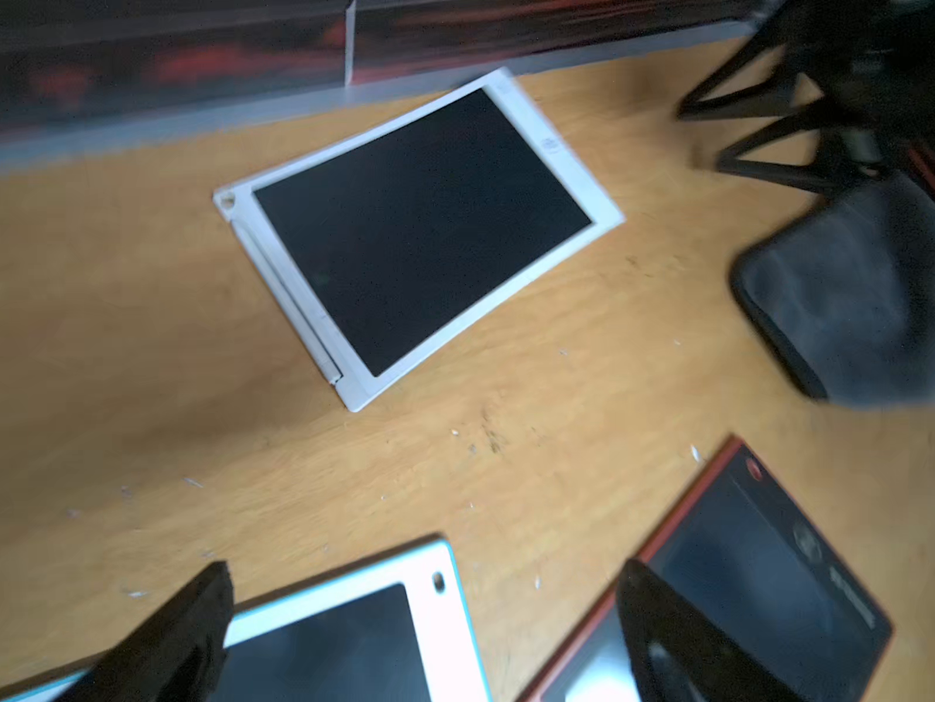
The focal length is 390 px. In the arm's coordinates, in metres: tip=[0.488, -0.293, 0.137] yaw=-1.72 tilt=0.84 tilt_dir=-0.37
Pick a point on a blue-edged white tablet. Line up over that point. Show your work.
Blue-edged white tablet: pixel (358, 626)
Spot straight below the gripper: (362, 539)
Error right in the picture ≈ 0.000 m
Error up in the picture ≈ -0.037 m
Picture right, in the arm's axes = (cos(yaw), sin(yaw)) = (cos(-1.72), sin(-1.72)) = (-0.149, -0.989)
Picture up, in the arm's axes = (-sin(yaw), cos(yaw)) = (0.989, -0.149)
Move = error right · picture right + error up · picture up = 0.000 · (-0.149, -0.989) + (-0.037) · (0.989, -0.149) = (-0.037, 0.006) m
Goal = tip + move = (0.488, -0.293) + (-0.037, 0.006) = (0.451, -0.287) m
Length of the move = √((-0.037)² + 0.006²) = 0.037 m
Lined up before moving (within 0.02 m)? 0.037 ≥ 0.02, so no
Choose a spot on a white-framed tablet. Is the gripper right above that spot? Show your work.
White-framed tablet: pixel (418, 225)
Spot straight below the gripper: (362, 539)
Error right in the picture ≈ 0.031 m
Error up in the picture ≈ 0.186 m
Picture right, in the arm's axes = (cos(yaw), sin(yaw)) = (cos(-1.72), sin(-1.72)) = (-0.149, -0.989)
Picture up, in the arm's axes = (-sin(yaw), cos(yaw)) = (0.989, -0.149)
Move = error right · picture right + error up · picture up = 0.031 · (-0.149, -0.989) + 0.186 · (0.989, -0.149) = (0.179, -0.058) m
Goal = tip + move = (0.488, -0.293) + (0.179, -0.058) = (0.667, -0.351) m
Length of the move = √(0.179² + (-0.058)²) = 0.188 m
Lined up (within 0.02 m)? 0.188 ≥ 0.02, so no
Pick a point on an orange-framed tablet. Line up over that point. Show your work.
Orange-framed tablet: pixel (753, 579)
Spot straight below the gripper: (362, 539)
Error right in the picture ≈ 0.239 m
Error up in the picture ≈ -0.026 m
Picture right, in the arm's axes = (cos(yaw), sin(yaw)) = (cos(-1.72), sin(-1.72)) = (-0.149, -0.989)
Picture up, in the arm's axes = (-sin(yaw), cos(yaw)) = (0.989, -0.149)
Move = error right · picture right + error up · picture up = 0.239 · (-0.149, -0.989) + (-0.026) · (0.989, -0.149) = (-0.061, -0.232) m
Goal = tip + move = (0.488, -0.293) + (-0.061, -0.232) = (0.427, -0.525) m
Length of the move = √((-0.061)² + (-0.232)²) = 0.240 m
Lined up before moving (within 0.02 m)? 0.240 ≥ 0.02, so no
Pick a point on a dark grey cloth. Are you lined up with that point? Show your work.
Dark grey cloth: pixel (863, 293)
Spot straight below the gripper: (362, 539)
Error right in the picture ≈ 0.374 m
Error up in the picture ≈ 0.158 m
Picture right, in the arm's axes = (cos(yaw), sin(yaw)) = (cos(-1.72), sin(-1.72)) = (-0.149, -0.989)
Picture up, in the arm's axes = (-sin(yaw), cos(yaw)) = (0.989, -0.149)
Move = error right · picture right + error up · picture up = 0.374 · (-0.149, -0.989) + 0.158 · (0.989, -0.149) = (0.101, -0.393) m
Goal = tip + move = (0.488, -0.293) + (0.101, -0.393) = (0.589, -0.686) m
Length of the move = √(0.101² + (-0.393)²) = 0.406 m
Lined up (within 0.02 m)? 0.406 ≥ 0.02, so no
